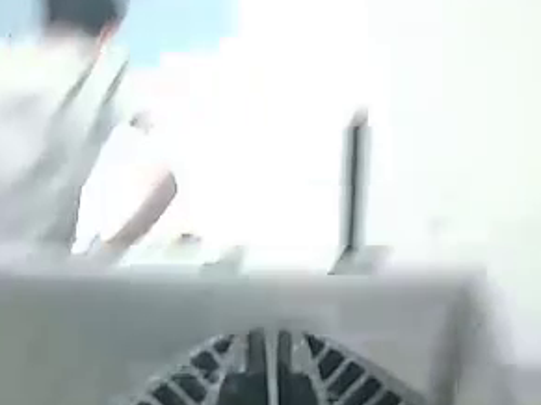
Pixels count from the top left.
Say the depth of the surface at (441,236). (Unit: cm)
170.9 cm, roughly.
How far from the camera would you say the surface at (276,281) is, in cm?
50.2 cm.
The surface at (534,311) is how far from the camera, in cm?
Depth: 165.9 cm.
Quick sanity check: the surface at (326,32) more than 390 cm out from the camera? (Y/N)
N
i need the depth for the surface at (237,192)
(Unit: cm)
It's roughly 181.8 cm from the lens.
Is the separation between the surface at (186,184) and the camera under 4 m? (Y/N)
Y
